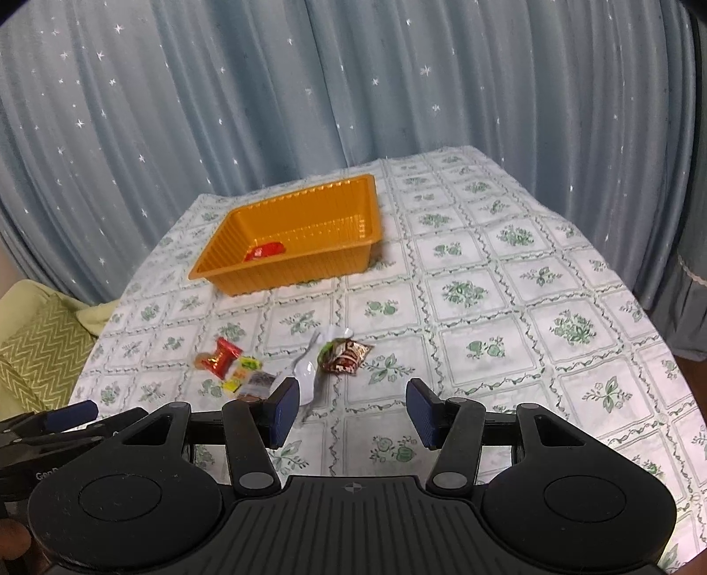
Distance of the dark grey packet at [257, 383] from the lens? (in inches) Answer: Looks like 12.5 in.
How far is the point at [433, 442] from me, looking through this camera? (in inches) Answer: It's 3.7 in away.
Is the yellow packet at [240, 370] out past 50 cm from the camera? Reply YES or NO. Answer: NO
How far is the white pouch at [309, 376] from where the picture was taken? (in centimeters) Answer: Approximately 30.8 cm.
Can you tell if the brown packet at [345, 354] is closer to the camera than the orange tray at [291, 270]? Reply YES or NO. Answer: YES
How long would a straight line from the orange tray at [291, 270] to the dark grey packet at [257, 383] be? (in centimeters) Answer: Roughly 16.8 cm in a straight line.
